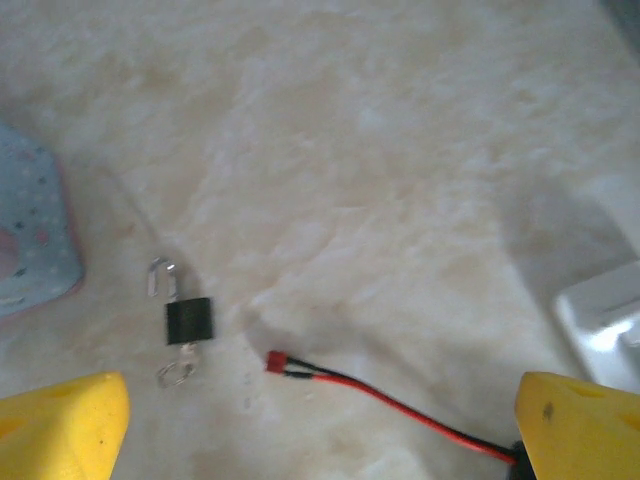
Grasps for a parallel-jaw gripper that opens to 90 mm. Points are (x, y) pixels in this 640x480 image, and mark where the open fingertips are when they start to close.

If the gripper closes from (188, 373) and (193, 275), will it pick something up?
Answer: Yes

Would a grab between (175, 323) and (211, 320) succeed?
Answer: No

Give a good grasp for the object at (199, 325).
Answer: [[157, 327], [230, 316]]

